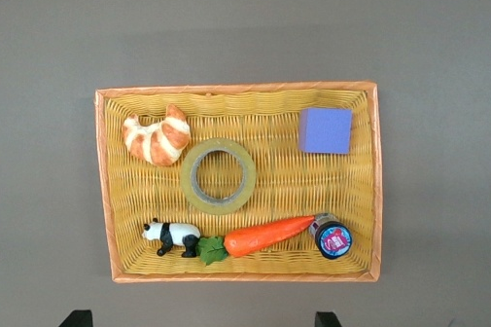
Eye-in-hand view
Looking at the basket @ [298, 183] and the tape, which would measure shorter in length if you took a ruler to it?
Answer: The tape
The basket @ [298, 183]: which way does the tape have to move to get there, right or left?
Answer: Right
